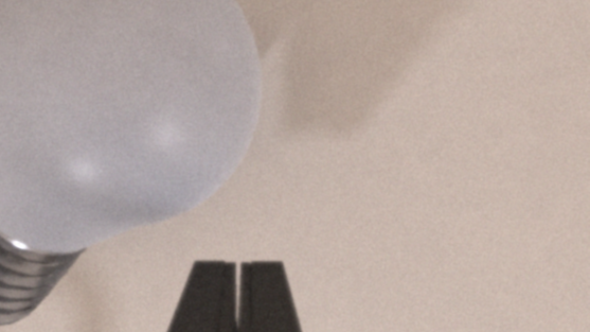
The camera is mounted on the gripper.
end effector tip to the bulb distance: 49 mm.
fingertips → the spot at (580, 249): 97 mm.
